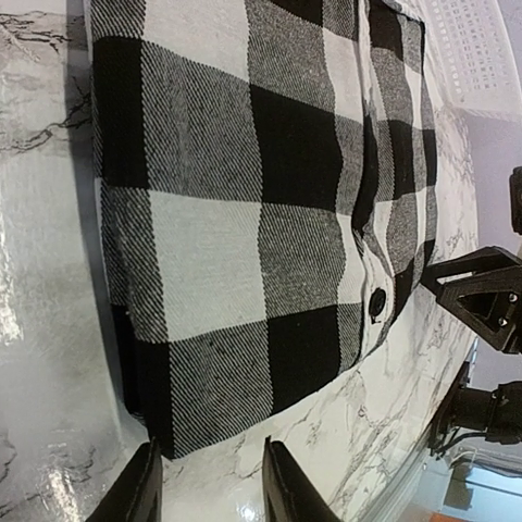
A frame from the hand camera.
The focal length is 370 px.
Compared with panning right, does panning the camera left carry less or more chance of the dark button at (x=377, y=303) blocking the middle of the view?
less

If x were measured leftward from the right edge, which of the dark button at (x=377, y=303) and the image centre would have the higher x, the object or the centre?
the centre

